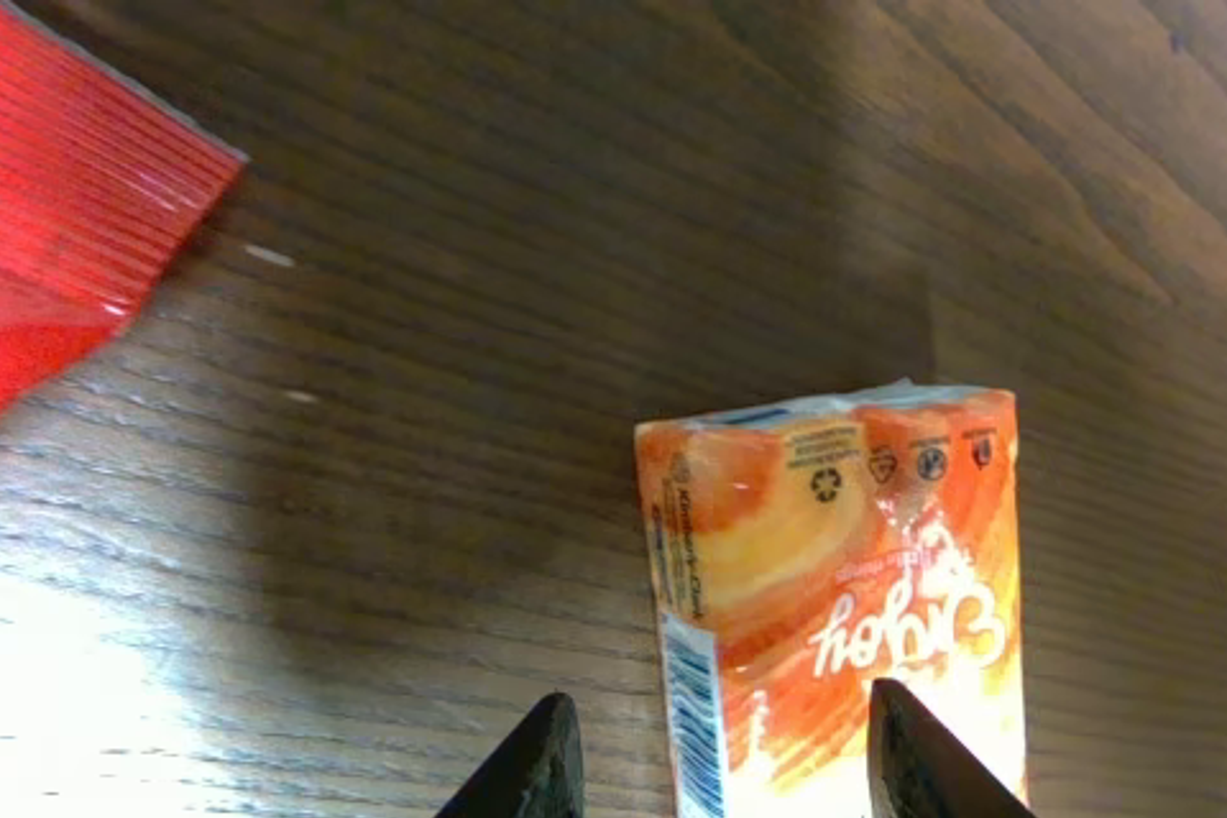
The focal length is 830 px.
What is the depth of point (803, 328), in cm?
13.7
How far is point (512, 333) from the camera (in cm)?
11.7
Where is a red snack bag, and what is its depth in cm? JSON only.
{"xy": [62, 180], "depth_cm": 8.1}
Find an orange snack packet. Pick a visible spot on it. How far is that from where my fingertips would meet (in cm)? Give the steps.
Where the fingertips would meet: pixel (704, 761), depth ≈ 9.5 cm
Orange snack packet: pixel (829, 499), depth ≈ 10.9 cm
Ahead = object depth - fingertip depth = 10.9 - 9.5 = 1.4 cm
Right of the fingertips ≈ 1.6 cm
Down from the fingertips ≈ -2.9 cm
Total distance = √(ahead² + right² + down²) = √(1.4² + 1.6² + (-2.9)²) = 3.6 cm
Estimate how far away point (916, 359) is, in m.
0.148
